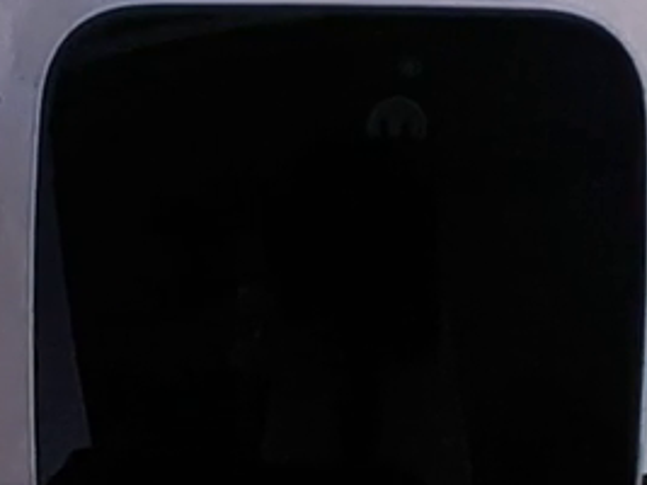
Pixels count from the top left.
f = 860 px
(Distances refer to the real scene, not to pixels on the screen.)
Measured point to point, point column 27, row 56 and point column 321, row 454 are 61 mm apart.
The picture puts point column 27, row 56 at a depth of 103 mm.
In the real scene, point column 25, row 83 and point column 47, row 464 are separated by 47 mm, point to point.
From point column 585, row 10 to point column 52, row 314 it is 84 mm.
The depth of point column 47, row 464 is 94 mm.
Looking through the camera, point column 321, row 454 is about 94 mm away.
